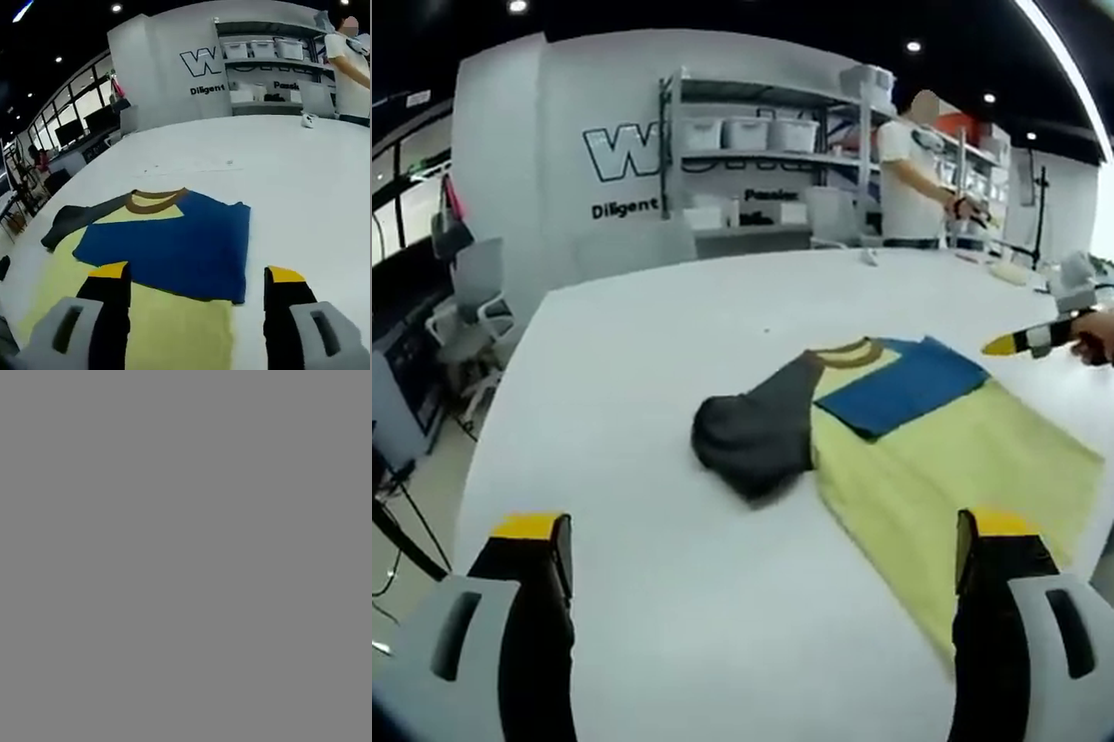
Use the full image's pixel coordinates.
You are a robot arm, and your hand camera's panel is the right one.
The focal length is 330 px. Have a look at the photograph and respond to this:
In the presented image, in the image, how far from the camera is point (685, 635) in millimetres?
171

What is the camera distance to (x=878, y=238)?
1.981 m

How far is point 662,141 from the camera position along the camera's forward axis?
6.710 feet

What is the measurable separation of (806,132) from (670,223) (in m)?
1.517

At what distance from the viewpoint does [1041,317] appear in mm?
641

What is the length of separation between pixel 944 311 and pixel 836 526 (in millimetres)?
622

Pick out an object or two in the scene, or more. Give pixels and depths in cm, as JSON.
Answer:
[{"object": "white table", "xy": [646, 464], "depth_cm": 31.4}]

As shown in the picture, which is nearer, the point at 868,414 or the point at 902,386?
the point at 868,414

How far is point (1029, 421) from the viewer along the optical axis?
0.315 metres

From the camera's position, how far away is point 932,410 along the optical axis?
0.357 meters

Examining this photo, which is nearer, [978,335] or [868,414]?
[868,414]

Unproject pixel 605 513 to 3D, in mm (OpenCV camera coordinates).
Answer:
(-126, 130, 261)

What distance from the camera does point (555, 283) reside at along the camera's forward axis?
2.193 metres

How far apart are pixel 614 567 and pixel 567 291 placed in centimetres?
89.8

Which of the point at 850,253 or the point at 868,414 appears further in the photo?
the point at 850,253

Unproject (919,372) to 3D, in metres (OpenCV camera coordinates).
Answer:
(0.258, 0.001, 0.430)

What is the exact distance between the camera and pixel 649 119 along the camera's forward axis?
193.1 centimetres

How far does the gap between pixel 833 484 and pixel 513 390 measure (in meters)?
0.486
